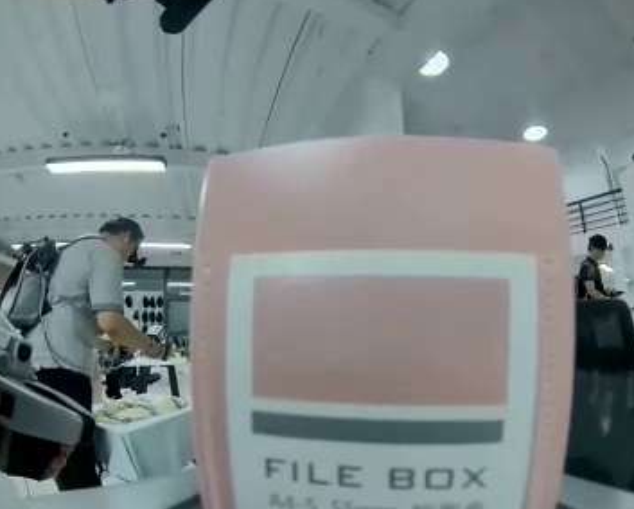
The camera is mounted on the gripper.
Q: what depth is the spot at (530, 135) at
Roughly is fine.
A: about 406 centimetres
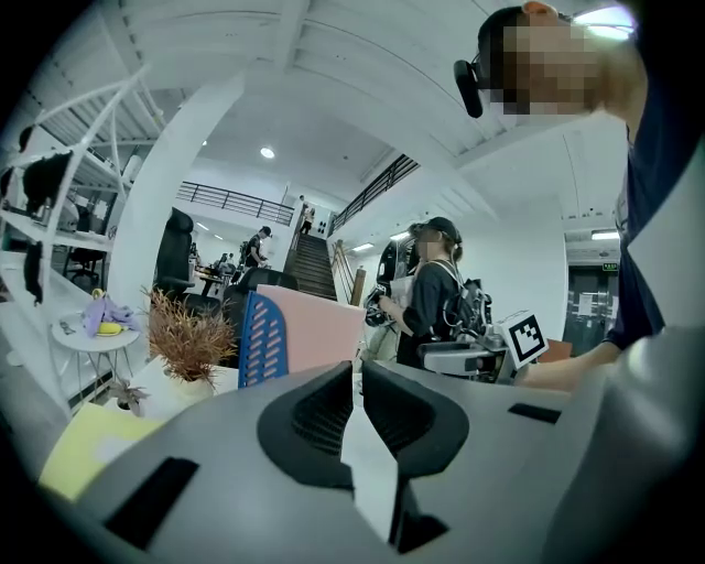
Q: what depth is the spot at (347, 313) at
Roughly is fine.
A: about 30 centimetres
